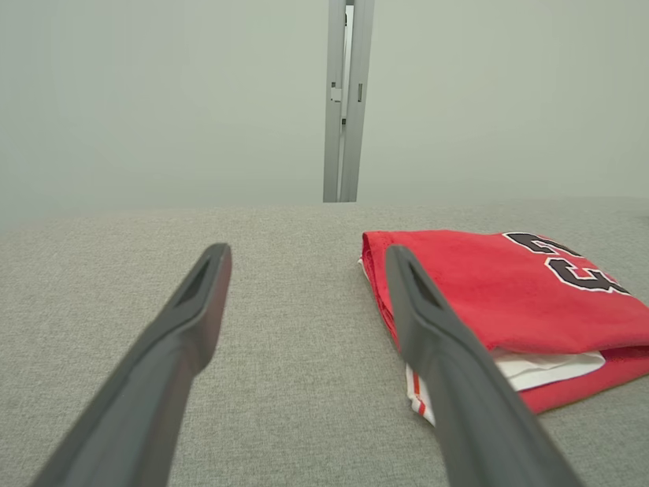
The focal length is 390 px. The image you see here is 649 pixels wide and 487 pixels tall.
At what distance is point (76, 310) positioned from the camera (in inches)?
12.40

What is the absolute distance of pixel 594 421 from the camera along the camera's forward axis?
0.845ft

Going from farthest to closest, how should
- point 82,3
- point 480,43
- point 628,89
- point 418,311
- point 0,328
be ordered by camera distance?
point 628,89, point 480,43, point 82,3, point 0,328, point 418,311

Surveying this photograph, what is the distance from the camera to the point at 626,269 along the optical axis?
41.1cm

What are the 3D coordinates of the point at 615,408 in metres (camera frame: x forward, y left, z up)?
(0.266, -0.195, -0.111)

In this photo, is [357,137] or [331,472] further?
[357,137]

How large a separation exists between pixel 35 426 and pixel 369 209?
1.389 ft

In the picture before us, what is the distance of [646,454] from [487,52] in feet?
2.526

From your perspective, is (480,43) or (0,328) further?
(480,43)

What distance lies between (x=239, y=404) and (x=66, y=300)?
0.199m

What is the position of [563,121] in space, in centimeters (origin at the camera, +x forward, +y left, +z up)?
(89.4, -54.1, 27.7)

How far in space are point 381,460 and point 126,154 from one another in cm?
77.5

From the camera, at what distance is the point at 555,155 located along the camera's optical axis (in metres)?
0.934

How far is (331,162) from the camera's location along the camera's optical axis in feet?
2.816

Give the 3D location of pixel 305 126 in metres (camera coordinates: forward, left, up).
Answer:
(0.811, 0.039, 0.249)

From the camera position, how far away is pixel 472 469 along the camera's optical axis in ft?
0.210

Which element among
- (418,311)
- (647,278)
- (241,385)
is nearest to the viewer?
(418,311)

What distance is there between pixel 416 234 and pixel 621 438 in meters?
0.198

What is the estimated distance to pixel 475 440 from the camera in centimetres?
6.6

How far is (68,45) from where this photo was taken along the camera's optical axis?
661 mm

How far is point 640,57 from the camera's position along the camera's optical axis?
85.4cm

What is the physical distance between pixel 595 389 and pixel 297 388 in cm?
20.3

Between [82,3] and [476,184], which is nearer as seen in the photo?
[82,3]
